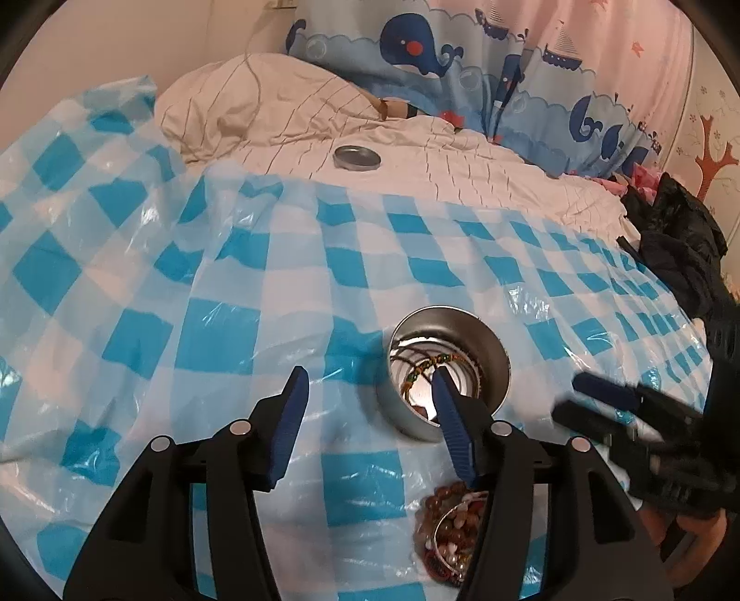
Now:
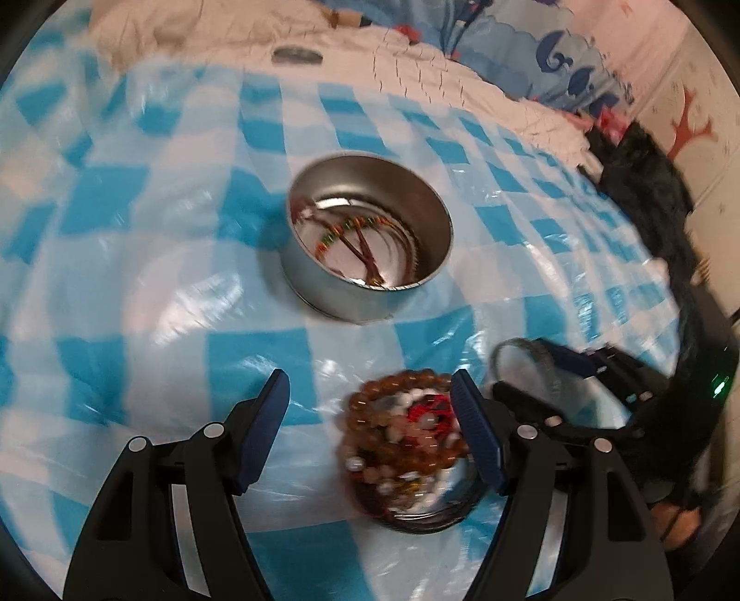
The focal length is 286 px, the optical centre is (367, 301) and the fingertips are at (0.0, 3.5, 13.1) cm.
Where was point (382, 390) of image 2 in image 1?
[451, 492]
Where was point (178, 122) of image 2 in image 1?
[268, 250]
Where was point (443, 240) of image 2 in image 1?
[502, 372]
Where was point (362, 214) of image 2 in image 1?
[437, 351]
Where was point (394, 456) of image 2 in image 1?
[459, 538]
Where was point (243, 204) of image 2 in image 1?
[342, 347]
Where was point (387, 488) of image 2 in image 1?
[452, 560]
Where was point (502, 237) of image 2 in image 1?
[550, 353]
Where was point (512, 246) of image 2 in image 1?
[558, 360]
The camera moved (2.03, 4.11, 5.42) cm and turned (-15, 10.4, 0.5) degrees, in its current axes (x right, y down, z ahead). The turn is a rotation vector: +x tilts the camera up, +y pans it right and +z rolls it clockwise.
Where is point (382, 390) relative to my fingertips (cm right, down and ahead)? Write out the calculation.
Same point in image 1: (451, 492)
Lens distortion: too large to triangulate
Estimated depth ~ 15.1 cm
Right of the camera ~ 0.8 cm
Down from the camera ~ 4.9 cm
From the fingertips = (right, down, depth) - fingertips = (0.8, 4.9, 15.1) - (0.0, 3.5, 13.1) = (0.8, 1.4, 2.0) cm
If I closed now, would that point be between the fingertips? no
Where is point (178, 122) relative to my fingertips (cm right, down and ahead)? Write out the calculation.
Same point in image 1: (268, 250)
Lens distortion: too large to triangulate
Estimated depth ~ 16.6 cm
Right of the camera ~ -16.1 cm
Down from the camera ~ -15.2 cm
From the fingertips = (right, down, depth) - fingertips = (-16.1, -15.2, 16.6) - (0.0, 3.5, 13.1) = (-16.1, -18.7, 3.5) cm
If I closed now, would that point be between the fingertips? no
